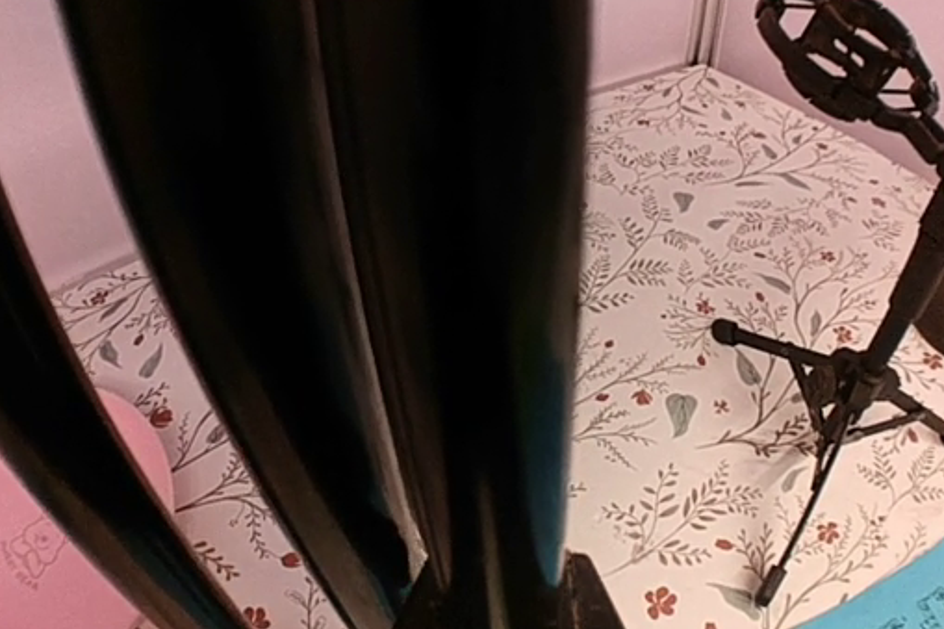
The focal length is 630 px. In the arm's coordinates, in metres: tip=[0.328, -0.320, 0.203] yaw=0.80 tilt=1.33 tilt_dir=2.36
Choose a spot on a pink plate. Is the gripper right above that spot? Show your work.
Pink plate: at (19, 613)
Going straight down, the gripper lands at: (508, 580)
Gap right in the image ≈ -0.256 m
Gap up in the image ≈ 0.019 m (as if seen from straight overhead; perspective puts the point's pixel below the landing spot)
Image right, in the arm's axes = (cos(yaw), sin(yaw)) = (cos(0.80), sin(0.80)) = (0.697, 0.717)
Image up, in the arm's axes = (-sin(yaw), cos(yaw)) = (-0.717, 0.697)
Move = gap right × image right + gap up × image up = -0.256 × (0.697, 0.717) + 0.019 × (-0.717, 0.697) = (-0.192, -0.170) m
Target = tip + move = (0.328, -0.320) + (-0.192, -0.170) = (0.136, -0.490) m
Length of the move = √((-0.192)² + (-0.170)²) = 0.256 m
Lined up (within 0.02 m)? 0.256 ≥ 0.02, so no
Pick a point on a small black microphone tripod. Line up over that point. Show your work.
Small black microphone tripod: at (852, 54)
Going straight down, the gripper lands at: (508, 580)
Gap right in the image ≈ 0.146 m
Gap up in the image ≈ 0.198 m
Image right, in the arm's axes = (cos(yaw), sin(yaw)) = (cos(0.80), sin(0.80)) = (0.697, 0.717)
Image up, in the arm's axes = (-sin(yaw), cos(yaw)) = (-0.717, 0.697)
Move = gap right × image right + gap up × image up = 0.146 × (0.697, 0.717) + 0.198 × (-0.717, 0.697) = (-0.040, 0.243) m
Target = tip + move = (0.328, -0.320) + (-0.040, 0.243) = (0.288, -0.077) m
Length of the move = √((-0.040)² + 0.243²) = 0.246 m
Lined up to begin with (within 0.02 m)? 0.246 ≥ 0.02, so no
